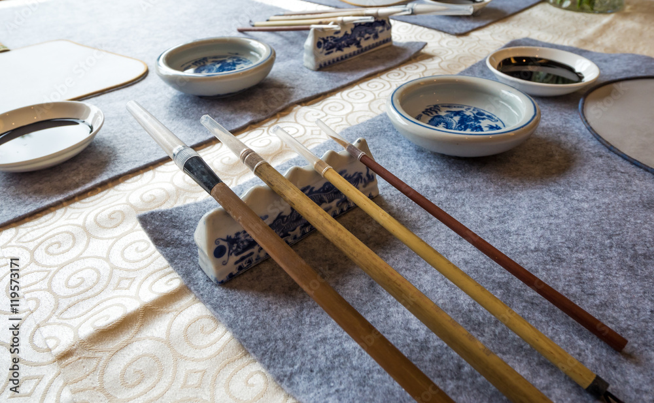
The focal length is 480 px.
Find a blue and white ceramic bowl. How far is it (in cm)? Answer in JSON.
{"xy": [463, 115], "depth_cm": 37.6}
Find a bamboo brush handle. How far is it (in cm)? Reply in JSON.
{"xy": [468, 284], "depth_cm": 22.3}
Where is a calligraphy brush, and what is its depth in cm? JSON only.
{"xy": [486, 247], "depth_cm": 25.1}
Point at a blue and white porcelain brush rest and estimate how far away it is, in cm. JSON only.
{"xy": [277, 214], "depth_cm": 27.2}
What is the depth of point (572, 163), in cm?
36.0
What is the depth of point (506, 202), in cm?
32.0
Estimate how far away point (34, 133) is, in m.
0.374
